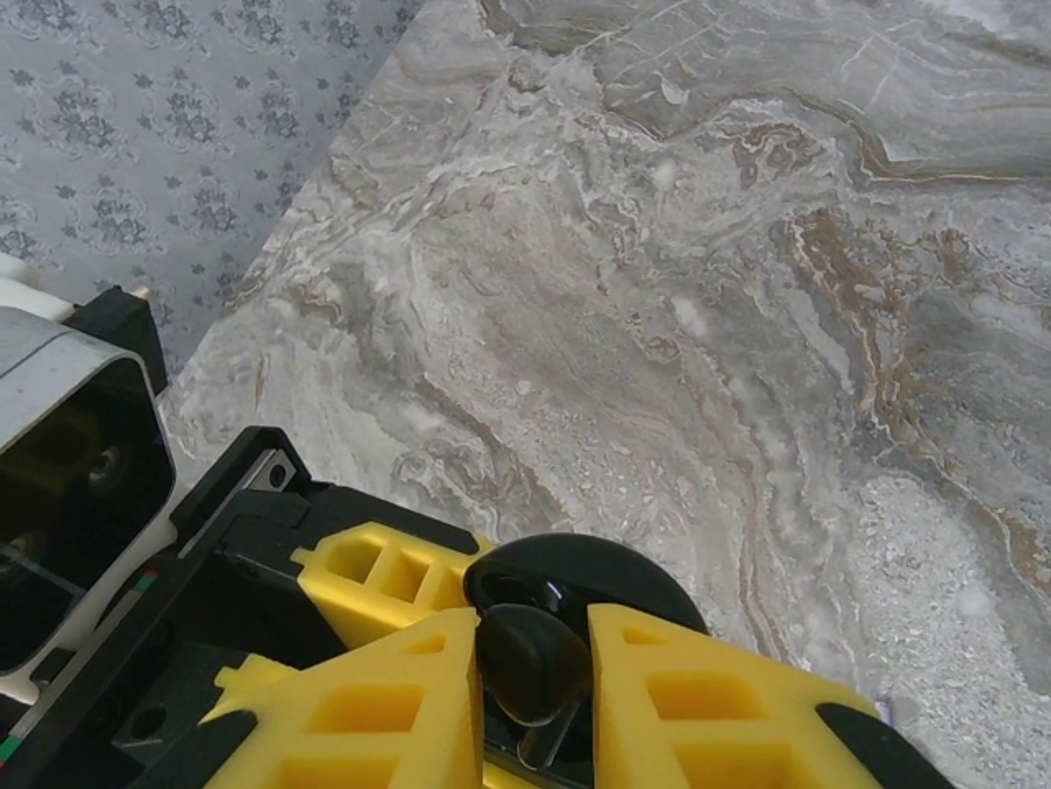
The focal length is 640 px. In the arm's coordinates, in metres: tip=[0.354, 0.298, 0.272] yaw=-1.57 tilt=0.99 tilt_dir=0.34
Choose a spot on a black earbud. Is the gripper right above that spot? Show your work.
Black earbud: at (527, 658)
Going straight down, the gripper lands at: (534, 638)
Offset right in the image ≈ 0.003 m
Offset up in the image ≈ -0.003 m
Image right, in the arm's axes = (cos(yaw), sin(yaw)) = (cos(-1.57), sin(-1.57)) = (0.001, -1.000)
Image up, in the arm's axes = (-sin(yaw), cos(yaw)) = (1.000, 0.001)
Move = offset right × image right + offset up × image up = 0.003 × (0.001, -1.000) + (-0.003) × (1.000, 0.001) = (-0.003, -0.003) m
Goal = tip + move = (0.354, 0.298) + (-0.003, -0.003) = (0.351, 0.295) m
Length of the move = √((-0.003)² + (-0.003)²) = 0.004 m
Lined up (within 0.02 m)? 0.004 < 0.02, so yes
